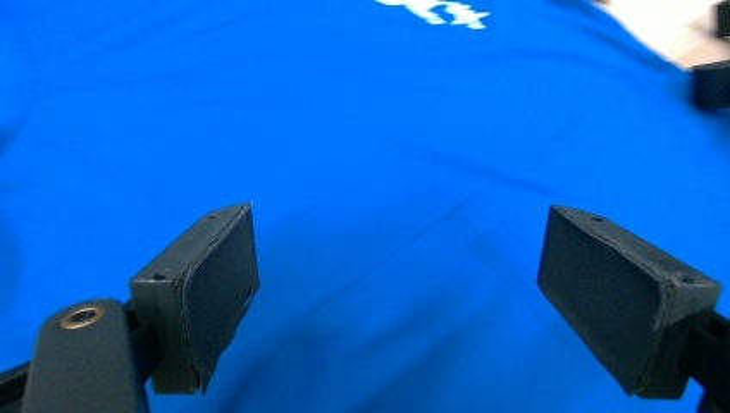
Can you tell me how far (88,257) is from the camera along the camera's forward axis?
12.5cm

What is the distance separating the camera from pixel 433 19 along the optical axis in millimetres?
219

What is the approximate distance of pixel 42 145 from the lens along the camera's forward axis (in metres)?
0.144

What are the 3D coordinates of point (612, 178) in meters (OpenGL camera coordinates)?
(0.115, 0.013, -0.173)

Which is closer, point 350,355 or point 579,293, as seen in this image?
point 579,293

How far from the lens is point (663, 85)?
0.215 metres

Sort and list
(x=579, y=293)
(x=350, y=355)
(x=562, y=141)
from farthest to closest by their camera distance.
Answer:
(x=562, y=141), (x=350, y=355), (x=579, y=293)

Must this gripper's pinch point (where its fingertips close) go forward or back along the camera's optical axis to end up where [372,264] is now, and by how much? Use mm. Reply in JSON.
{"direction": "forward", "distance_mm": 22}

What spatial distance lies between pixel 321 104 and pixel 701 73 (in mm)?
198

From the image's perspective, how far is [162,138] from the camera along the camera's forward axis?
0.501 feet

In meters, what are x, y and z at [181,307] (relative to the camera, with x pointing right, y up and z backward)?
(-0.032, -0.017, -0.064)

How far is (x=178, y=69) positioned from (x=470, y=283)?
159 millimetres

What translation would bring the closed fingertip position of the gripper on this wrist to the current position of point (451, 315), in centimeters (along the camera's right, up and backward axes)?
(2.0, -3.0, -1.5)

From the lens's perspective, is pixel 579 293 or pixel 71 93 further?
pixel 71 93

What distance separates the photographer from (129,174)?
0.468 ft

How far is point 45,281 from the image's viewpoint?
0.119 m

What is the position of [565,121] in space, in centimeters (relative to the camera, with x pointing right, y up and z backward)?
(10.2, 4.3, -18.9)

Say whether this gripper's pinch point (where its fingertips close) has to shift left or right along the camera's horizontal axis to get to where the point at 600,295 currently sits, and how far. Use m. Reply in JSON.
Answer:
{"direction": "right", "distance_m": 0.040}

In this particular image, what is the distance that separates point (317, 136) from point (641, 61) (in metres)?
0.206

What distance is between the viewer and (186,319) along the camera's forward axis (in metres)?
0.065

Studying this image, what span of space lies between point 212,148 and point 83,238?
5.5 centimetres

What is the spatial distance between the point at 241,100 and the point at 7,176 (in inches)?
3.54

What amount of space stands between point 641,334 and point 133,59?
0.688 feet

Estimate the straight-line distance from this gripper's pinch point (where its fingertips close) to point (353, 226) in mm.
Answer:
33

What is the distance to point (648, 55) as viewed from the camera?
0.747ft

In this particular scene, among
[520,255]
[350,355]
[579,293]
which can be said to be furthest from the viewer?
[520,255]
